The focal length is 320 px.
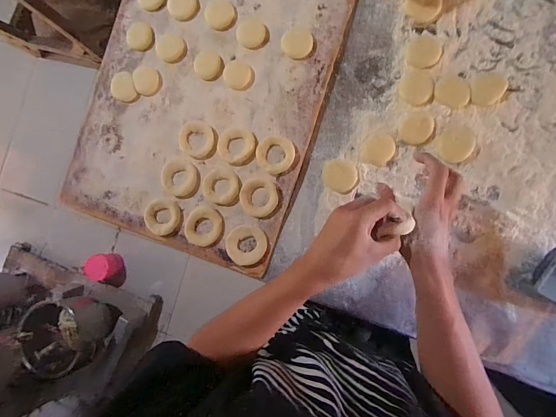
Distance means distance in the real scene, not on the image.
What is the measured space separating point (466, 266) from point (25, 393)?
4.743ft

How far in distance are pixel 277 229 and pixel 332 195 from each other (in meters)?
0.110

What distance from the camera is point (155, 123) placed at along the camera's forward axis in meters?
0.591

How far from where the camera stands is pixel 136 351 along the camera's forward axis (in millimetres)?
1426

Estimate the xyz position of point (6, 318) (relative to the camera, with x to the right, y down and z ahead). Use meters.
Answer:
(-1.128, 0.457, 1.308)

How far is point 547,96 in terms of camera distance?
0.487 m

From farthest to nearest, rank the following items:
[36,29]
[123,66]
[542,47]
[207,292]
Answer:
[36,29] → [207,292] → [123,66] → [542,47]

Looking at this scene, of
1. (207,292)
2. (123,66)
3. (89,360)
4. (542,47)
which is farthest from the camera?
(207,292)

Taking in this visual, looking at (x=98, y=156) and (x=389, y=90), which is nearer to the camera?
(x=389, y=90)

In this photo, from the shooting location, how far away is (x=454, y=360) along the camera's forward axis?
378 millimetres

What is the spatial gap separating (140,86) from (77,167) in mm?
199

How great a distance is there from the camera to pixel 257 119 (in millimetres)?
554

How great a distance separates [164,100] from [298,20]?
11.04 inches

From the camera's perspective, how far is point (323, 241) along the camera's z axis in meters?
0.376

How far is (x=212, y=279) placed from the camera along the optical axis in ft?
5.123

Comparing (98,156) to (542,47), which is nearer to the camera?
(542,47)

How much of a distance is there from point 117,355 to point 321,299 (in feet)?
4.108

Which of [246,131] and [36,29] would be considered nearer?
[246,131]

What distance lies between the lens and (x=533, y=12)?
0.494m

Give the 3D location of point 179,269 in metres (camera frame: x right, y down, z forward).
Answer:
(-0.490, 0.301, 1.563)

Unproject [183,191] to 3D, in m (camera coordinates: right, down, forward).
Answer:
(-0.171, -0.031, 0.569)

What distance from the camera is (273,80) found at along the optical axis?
1.815 feet

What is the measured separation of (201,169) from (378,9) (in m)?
0.412
